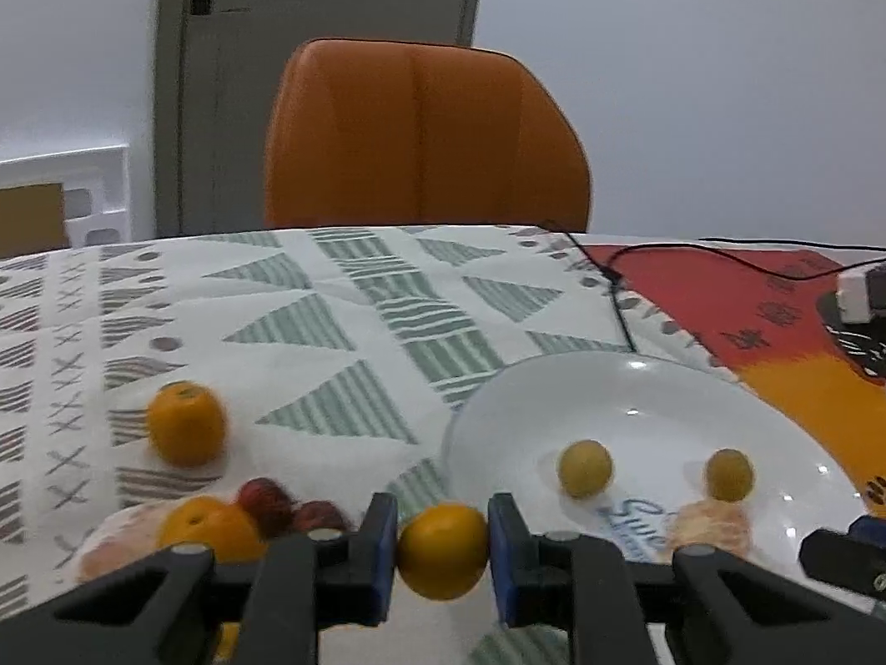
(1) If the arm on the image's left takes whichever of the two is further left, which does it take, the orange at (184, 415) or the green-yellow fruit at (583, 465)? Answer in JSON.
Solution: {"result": "the orange"}
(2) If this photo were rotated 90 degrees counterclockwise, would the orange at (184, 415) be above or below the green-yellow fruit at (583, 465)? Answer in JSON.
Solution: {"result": "below"}
